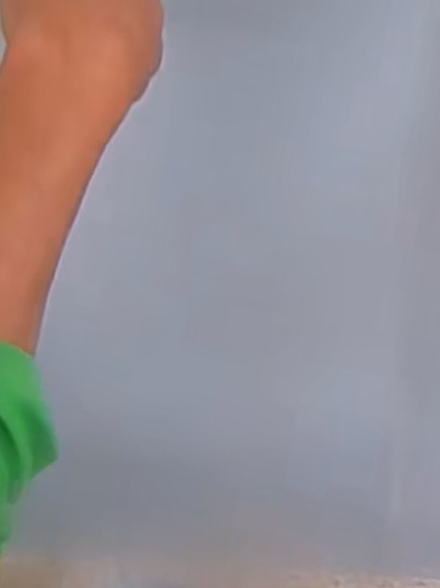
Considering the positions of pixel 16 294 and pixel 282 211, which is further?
pixel 282 211

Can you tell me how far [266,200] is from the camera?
3.177 feet

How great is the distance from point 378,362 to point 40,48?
2.482 feet

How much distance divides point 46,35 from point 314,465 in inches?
31.93

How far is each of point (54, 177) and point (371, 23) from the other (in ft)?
1.83

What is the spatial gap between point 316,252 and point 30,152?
70.0 centimetres

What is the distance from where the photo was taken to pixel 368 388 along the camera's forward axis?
1.04 meters

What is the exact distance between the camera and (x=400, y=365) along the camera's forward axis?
1016 mm

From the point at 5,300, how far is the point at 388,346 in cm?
76.3

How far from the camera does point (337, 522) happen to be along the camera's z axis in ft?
3.45

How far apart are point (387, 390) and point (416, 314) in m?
0.11

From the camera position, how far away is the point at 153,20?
0.41 meters

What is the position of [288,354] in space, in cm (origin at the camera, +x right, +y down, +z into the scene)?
(8.8, 7.8, 104.6)

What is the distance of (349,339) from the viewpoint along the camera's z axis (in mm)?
1025

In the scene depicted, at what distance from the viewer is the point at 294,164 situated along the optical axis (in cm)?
93.6

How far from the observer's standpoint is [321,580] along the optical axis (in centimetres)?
102.5

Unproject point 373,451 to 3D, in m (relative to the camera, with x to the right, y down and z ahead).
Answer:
(0.200, 0.204, 1.046)

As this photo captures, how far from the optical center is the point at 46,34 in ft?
1.12

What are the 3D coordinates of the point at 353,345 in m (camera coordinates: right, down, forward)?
(0.169, 0.065, 1.028)
